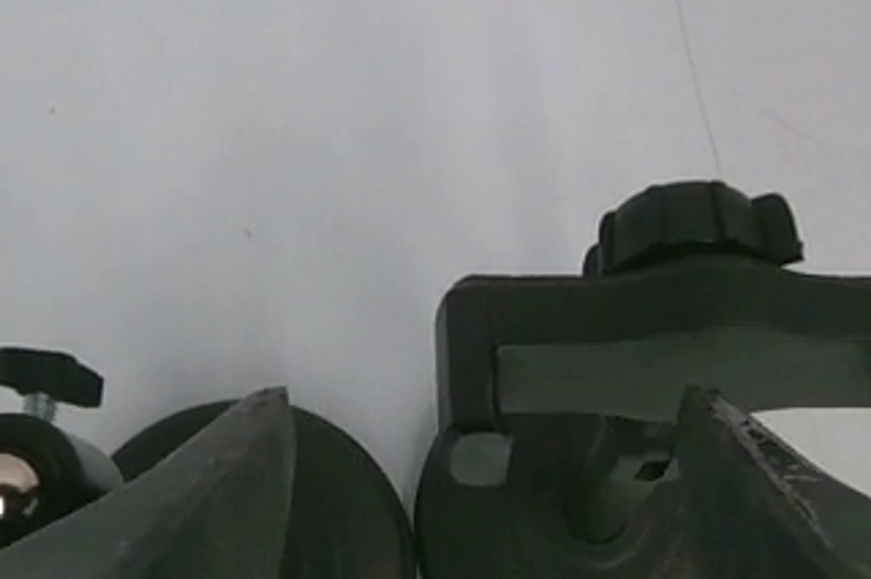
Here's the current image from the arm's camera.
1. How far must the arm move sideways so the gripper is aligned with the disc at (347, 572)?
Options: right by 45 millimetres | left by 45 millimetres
left by 45 millimetres
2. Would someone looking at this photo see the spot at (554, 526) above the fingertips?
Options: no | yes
no
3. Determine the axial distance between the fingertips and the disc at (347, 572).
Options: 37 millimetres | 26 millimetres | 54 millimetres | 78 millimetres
54 millimetres
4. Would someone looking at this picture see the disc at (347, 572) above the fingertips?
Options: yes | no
no
